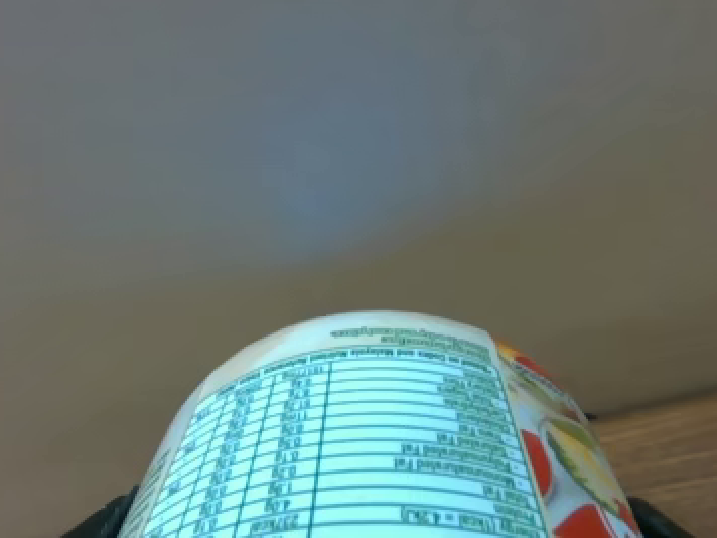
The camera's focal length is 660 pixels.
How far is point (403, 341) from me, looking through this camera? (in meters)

0.088 meters.

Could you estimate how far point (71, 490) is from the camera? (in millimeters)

282 millimeters.

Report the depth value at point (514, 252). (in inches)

9.0 inches.

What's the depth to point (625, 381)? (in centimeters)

27.2 centimeters.

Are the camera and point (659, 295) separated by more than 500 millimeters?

No.

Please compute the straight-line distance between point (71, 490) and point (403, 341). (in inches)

9.8 inches.

